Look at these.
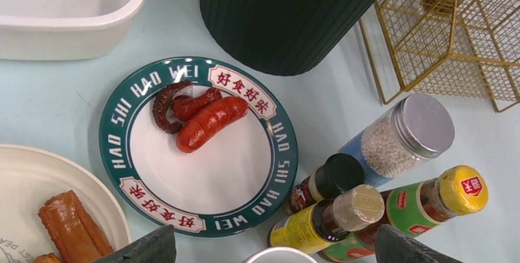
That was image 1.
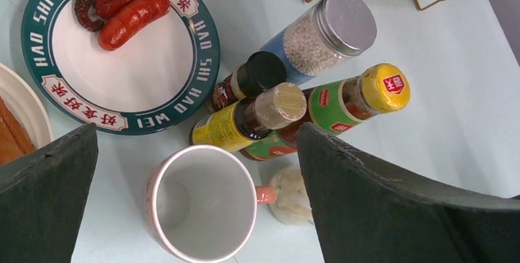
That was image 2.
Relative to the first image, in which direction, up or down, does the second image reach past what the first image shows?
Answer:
down
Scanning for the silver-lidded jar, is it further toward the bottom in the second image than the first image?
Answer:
no
